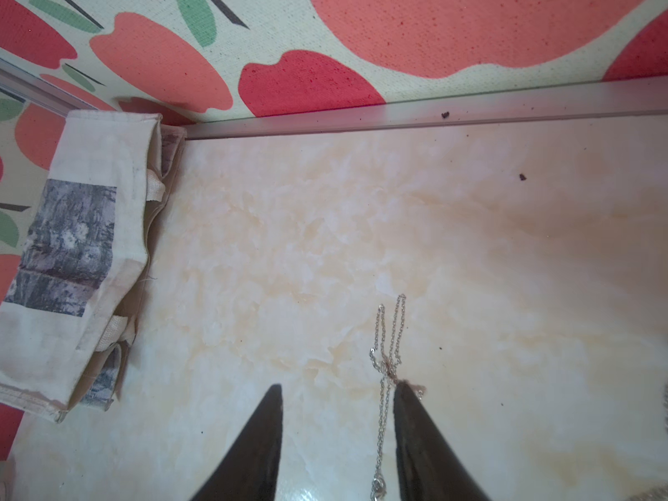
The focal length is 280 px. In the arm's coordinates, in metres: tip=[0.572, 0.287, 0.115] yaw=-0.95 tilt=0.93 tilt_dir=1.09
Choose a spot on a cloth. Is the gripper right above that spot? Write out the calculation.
Cloth: at (64, 314)
Where the gripper would land: (415, 378)
Error right in the image ≈ -0.414 m
Error up in the image ≈ 0.048 m
Image right, in the arm's axes = (cos(yaw), sin(yaw)) = (cos(-0.95), sin(-0.95)) = (0.582, -0.813)
Image up, in the arm's axes = (-sin(yaw), cos(yaw)) = (0.813, 0.582)
Move = error right × image right + error up × image up = -0.414 × (0.582, -0.813) + 0.048 × (0.813, 0.582) = (-0.202, 0.365) m
Goal = tip + move = (0.572, 0.287) + (-0.202, 0.365) = (0.370, 0.652) m
Length of the move = √((-0.202)² + 0.365²) = 0.417 m
Lined up (within 0.02 m)? 0.417 ≥ 0.02, so no
